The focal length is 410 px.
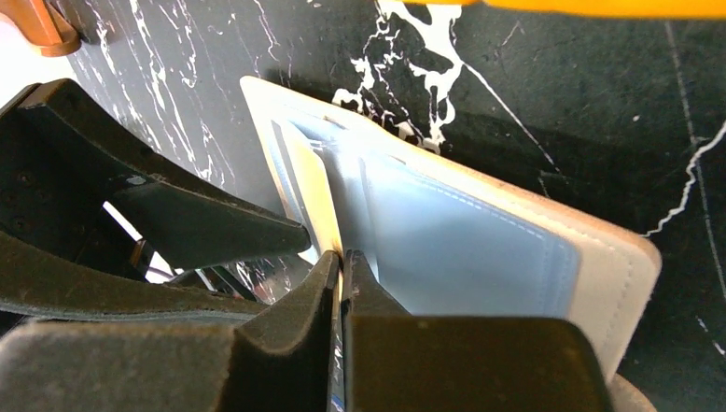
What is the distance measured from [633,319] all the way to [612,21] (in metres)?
0.061

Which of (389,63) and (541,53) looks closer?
(541,53)

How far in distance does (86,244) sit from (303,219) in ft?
0.295

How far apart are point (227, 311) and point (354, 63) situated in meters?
0.096

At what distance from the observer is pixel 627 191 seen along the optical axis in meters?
0.083

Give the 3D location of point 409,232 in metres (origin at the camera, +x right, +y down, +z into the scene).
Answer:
(0.015, 0.008, 0.130)

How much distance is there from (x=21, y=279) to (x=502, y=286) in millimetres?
137

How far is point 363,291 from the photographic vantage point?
0.100 metres

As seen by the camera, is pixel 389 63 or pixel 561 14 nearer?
pixel 561 14

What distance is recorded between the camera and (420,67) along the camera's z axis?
0.107 meters

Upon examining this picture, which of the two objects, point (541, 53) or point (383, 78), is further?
point (383, 78)

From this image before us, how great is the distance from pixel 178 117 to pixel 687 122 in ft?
0.946

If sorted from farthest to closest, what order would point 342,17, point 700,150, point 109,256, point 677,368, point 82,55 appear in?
point 82,55
point 109,256
point 342,17
point 677,368
point 700,150

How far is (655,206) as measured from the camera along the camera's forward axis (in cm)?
8.0

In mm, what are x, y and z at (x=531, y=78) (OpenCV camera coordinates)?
(36, -27, 87)

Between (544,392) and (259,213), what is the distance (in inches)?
6.59

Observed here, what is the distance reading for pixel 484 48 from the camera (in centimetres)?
9.1

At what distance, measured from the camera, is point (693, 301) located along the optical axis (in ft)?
0.274

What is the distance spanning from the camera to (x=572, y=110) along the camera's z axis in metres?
0.083

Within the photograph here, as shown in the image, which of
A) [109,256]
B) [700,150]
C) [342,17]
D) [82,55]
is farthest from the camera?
[82,55]

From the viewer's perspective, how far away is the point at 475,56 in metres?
0.094

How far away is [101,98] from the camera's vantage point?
0.474 m

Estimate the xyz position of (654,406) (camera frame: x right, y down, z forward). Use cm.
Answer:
(7.6, 5.2, 10.4)
